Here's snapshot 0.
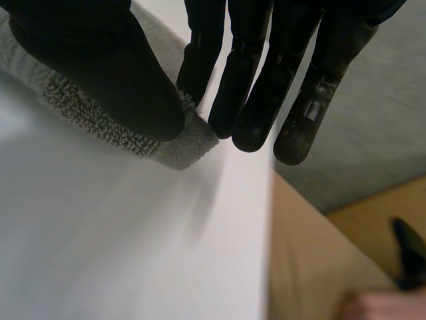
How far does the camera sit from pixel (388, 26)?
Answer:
556mm, roughly.
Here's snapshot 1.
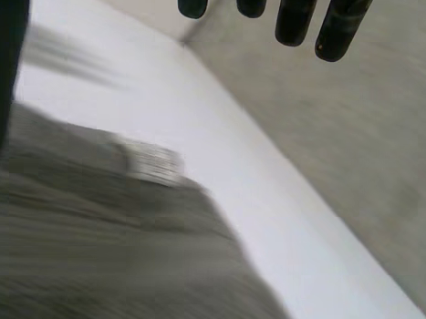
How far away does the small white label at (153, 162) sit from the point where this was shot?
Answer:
The camera is 340mm from the small white label at (153, 162).
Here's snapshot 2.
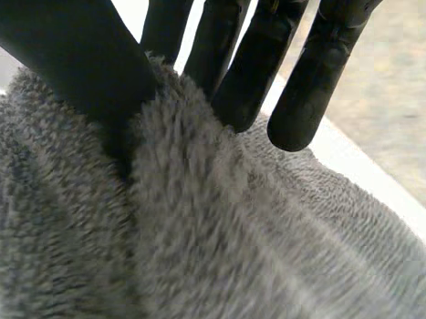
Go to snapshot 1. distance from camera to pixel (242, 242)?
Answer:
Estimated at 359mm.
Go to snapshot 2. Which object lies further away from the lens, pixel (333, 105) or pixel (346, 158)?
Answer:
Pixel (333, 105) is further.
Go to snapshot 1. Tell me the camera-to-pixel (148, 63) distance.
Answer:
I'd say 568mm.
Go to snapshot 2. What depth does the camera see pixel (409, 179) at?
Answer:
Estimated at 637mm.
